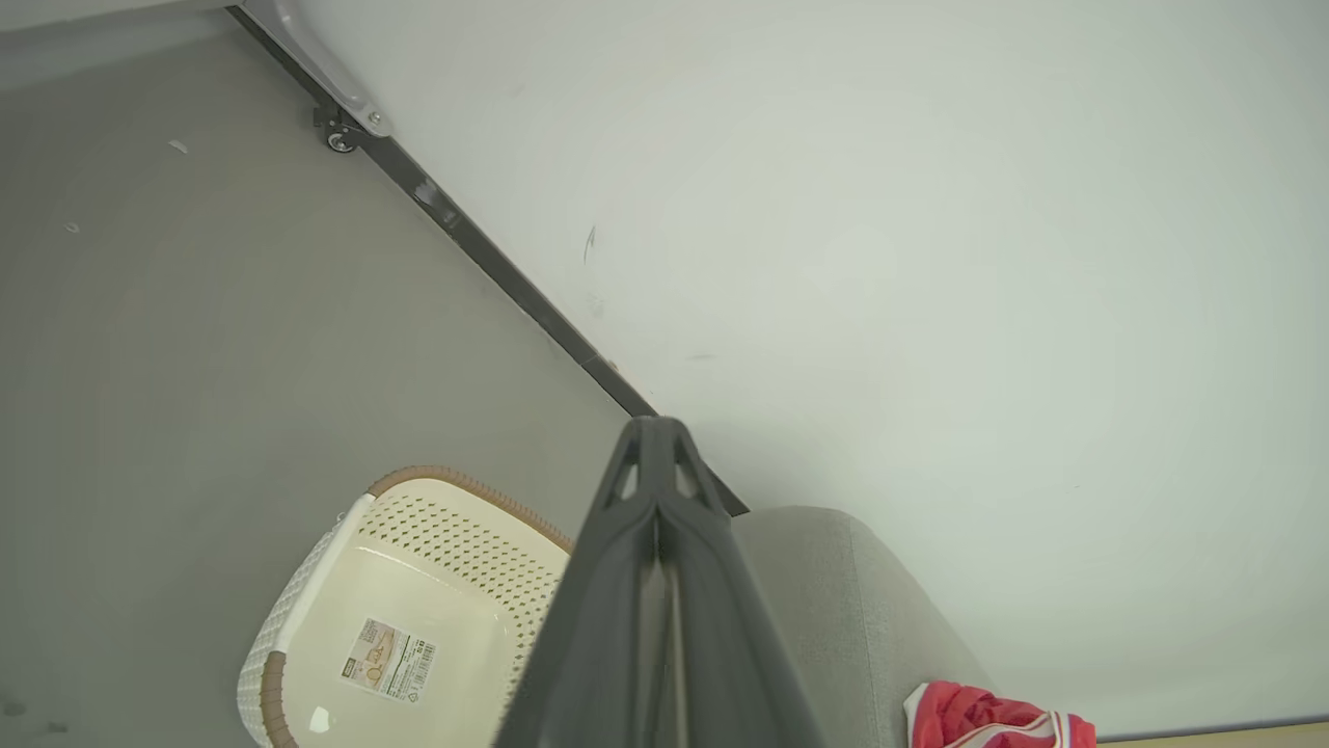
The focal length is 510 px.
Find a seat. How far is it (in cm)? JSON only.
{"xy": [832, 592], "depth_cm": 64.2}
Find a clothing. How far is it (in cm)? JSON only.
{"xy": [985, 720], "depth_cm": 54.0}
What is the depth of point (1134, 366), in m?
0.762
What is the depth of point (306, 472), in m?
0.498
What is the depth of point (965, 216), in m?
0.673
